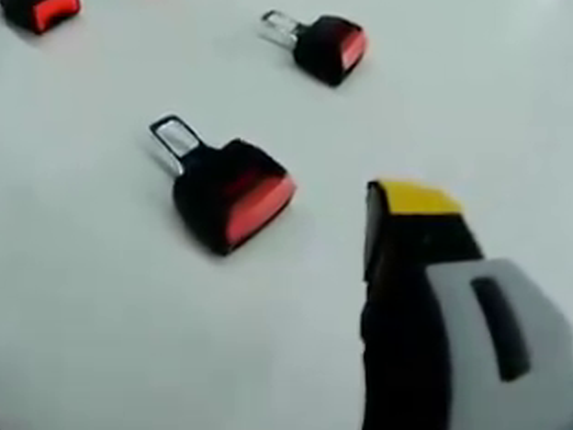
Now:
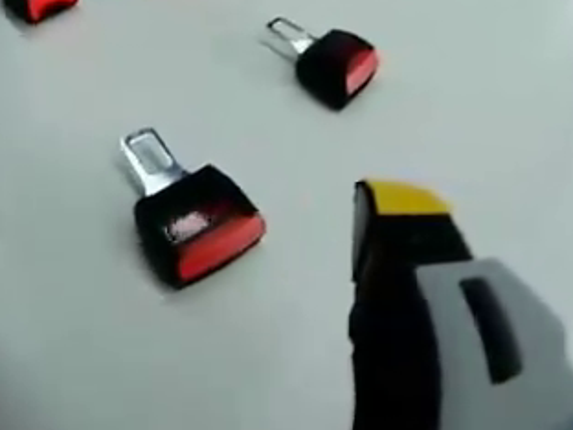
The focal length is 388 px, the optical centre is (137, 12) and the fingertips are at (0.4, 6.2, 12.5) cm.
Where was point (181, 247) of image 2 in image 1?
[224, 216]
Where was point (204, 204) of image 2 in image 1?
[238, 174]
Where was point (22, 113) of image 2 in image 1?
[43, 114]
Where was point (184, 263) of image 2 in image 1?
[230, 229]
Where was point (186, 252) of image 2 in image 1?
[230, 219]
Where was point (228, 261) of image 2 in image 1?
[268, 222]
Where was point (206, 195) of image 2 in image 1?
[238, 166]
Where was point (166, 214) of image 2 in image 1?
[204, 188]
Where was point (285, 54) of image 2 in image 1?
[281, 42]
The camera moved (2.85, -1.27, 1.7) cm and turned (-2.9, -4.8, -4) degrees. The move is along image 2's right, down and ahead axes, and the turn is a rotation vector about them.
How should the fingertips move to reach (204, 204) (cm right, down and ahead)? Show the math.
In image 1: (238, 174)
Lens distortion: noticeable, but triangulation still works here
Corrected for the turn = (238, 174) rotated by (2.9, 4.8, 4) degrees = (260, 163)
Parallax in x = 260 - 204 = 56 px
Pixels from centre = 260 - 137 = 123 px
Depth = (focal length · move right - pixels from centre · move ahead) / parallax = (388 · 2.85 - 123 · 1.7) / 56 = (1105.8 - 209.1) / 56 = 896.7 / 56 = 16.0 cm
Right of the camera ≈ 3.1 cm
Down from the camera ≈ 8.8 cm
Offset = (right, down, depth) - fingertips = (3.1, 8.8, 16.0) - (0.4, 6.2, 12.5) = (2.7, 2.6, 3.5) cm
Would closing now pinch that exact spot? no
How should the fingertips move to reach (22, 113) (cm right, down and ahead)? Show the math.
In image 1: (43, 114)
Lens distortion: small
Corrected for the turn = (43, 114) rotated by (2.9, 4.8, 4) degrees = (72, 86)
Parallax in x = 72 - 22 = 50 px
Pixels from centre = 72 - 137 = -65 px
Depth = (focal length · move right - pixels from centre · move ahead) / parallax = (388 · 2.85 - (-65) · 1.7) / 50 = (1105.8 - (-110.5)) / 50 = 1216.3 / 50 = 24.3 cm
Right of the camera ≈ -7.6 cm
Down from the camera ≈ 6.7 cm
Offset = (right, down, depth) - fingertips = (-7.6, 6.7, 24.3) - (0.4, 6.2, 12.5) = (-8.0, 0.5, 11.8) cm
Would closing now pinch that exact spot? no
